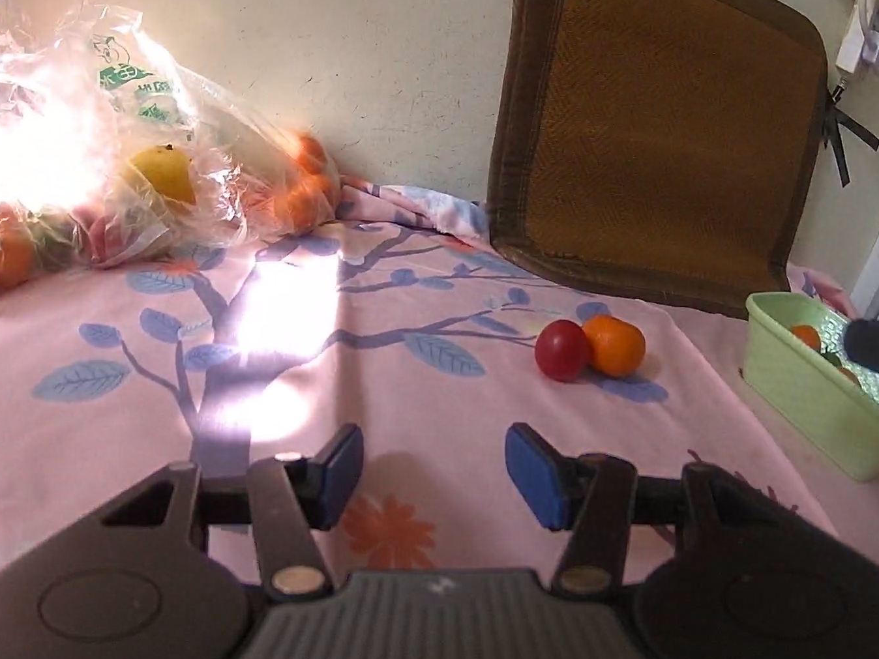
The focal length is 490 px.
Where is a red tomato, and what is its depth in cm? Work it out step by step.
Position in the image: (561, 350)
Opposite edges: (541, 372), (583, 330)
Apparent span = sqrt((583 - 541)**2 + (372 - 330)**2) = 59 px
Real span ~ 3.0 cm
Depth = focal length * real span / apparent span = 490 * 3.0 / 59 = 24.9 cm
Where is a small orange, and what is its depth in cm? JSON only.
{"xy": [613, 345], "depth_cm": 24.2}
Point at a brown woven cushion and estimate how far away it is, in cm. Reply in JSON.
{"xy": [651, 122], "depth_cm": 38.8}
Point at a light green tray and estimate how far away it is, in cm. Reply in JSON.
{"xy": [821, 395], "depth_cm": 23.1}
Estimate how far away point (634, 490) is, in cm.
8.7
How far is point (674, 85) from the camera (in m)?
0.37
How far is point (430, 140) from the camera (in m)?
0.40
